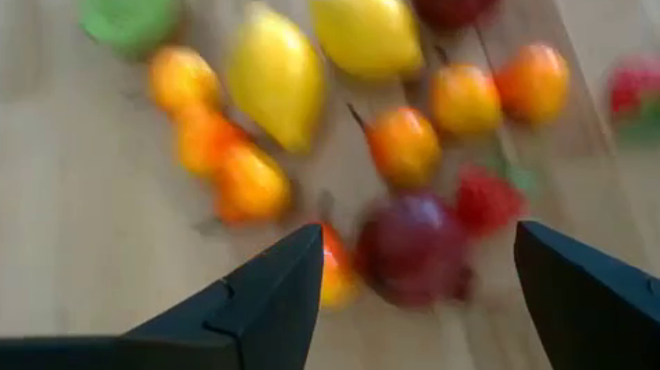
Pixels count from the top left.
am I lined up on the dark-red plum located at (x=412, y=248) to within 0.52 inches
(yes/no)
No.
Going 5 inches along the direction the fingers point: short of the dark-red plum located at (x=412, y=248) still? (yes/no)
No.
